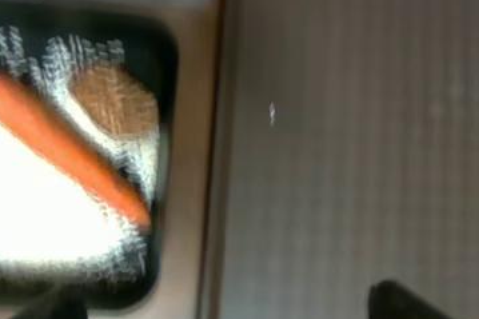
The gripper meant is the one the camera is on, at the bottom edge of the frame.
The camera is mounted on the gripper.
side offset from the gripper to the orange carrot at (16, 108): 131 mm to the left
measured depth of the orange carrot: 268 mm
